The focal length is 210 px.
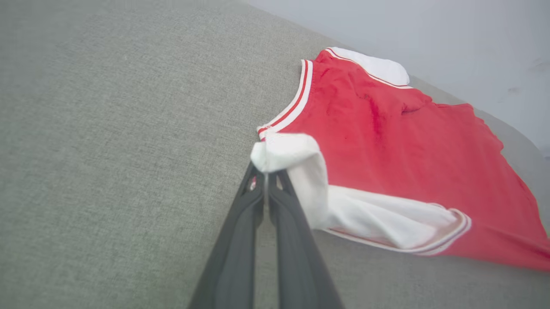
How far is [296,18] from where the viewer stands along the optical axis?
556mm

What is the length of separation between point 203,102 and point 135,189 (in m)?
0.100

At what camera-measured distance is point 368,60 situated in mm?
353

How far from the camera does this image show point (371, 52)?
60.0 cm

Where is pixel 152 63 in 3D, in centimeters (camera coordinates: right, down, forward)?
(-13.0, -9.0, 22.0)

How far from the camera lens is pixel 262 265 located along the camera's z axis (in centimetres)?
16.0

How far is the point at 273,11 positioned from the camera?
1.799 ft

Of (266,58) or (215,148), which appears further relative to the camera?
(266,58)

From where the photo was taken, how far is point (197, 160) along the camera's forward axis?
0.589 feet

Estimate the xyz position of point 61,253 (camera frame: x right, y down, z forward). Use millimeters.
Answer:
(-136, 68, 125)

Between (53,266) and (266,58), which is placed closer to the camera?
(53,266)

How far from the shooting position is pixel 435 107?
0.350m

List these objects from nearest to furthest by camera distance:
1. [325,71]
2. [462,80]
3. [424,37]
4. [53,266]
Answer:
1. [53,266]
2. [325,71]
3. [424,37]
4. [462,80]

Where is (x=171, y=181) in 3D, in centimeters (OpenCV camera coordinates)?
(-8.2, 2.7, 16.6)

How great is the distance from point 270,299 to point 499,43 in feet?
2.682

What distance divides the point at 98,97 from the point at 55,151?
0.058 m

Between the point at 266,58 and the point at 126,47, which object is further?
the point at 266,58

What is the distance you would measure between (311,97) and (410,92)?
0.613ft

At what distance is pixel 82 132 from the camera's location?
163mm

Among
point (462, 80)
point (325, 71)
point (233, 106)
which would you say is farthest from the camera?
point (462, 80)

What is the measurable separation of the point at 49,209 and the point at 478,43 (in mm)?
876

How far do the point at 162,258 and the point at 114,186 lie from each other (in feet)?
0.210

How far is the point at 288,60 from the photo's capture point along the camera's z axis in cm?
29.9
